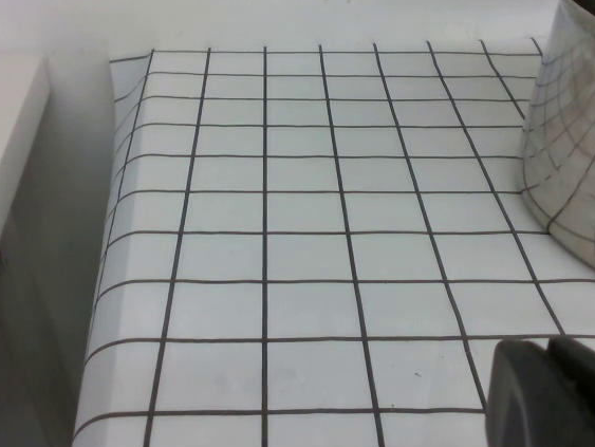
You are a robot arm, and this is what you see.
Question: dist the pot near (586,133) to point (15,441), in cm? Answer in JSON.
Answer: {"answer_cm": 66}

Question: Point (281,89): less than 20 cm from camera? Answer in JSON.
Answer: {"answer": false}

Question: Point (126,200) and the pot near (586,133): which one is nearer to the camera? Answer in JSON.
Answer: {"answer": "pot near (586,133)"}

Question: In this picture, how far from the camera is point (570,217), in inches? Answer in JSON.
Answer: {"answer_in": 15}

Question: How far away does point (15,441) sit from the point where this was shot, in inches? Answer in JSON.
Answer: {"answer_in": 28}

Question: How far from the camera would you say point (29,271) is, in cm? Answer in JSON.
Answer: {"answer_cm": 63}

